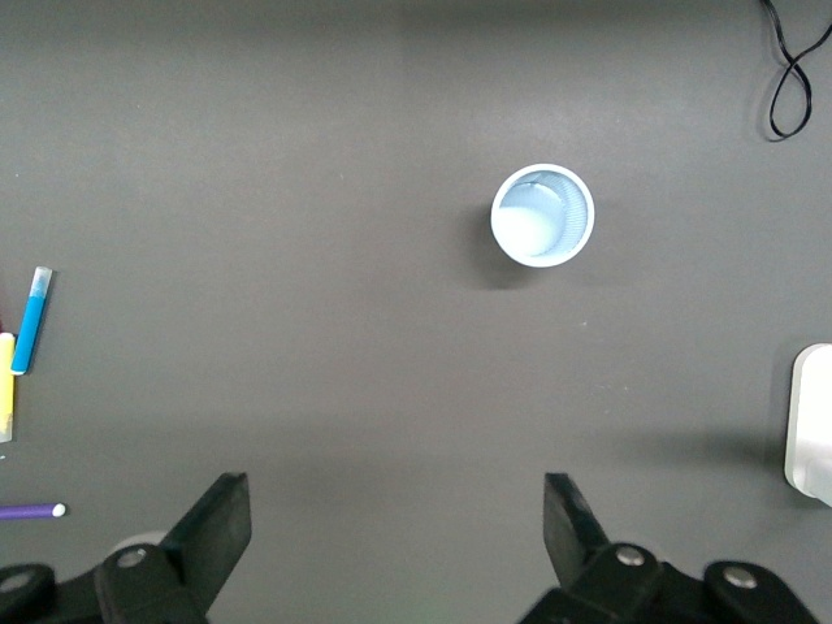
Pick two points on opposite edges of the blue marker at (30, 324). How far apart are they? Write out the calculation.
Real span ~ 13.1 cm
Edges: (17, 375), (45, 268)
Span in the image = sqrt((45 - 17)**2 + (375 - 268)**2) = 111 px
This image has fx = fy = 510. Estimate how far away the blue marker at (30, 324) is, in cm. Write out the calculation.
Distance from the camera = focal length * real span / span in the image = 510 * 13.1 / 111 = 60.2 cm
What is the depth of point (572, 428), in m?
0.565
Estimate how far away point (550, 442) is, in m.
0.569
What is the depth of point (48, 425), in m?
0.605
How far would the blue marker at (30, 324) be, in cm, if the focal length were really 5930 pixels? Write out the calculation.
Distance from the camera = focal length * real span / span in the image = 5930 * 13.1 / 111 = 699.8 cm
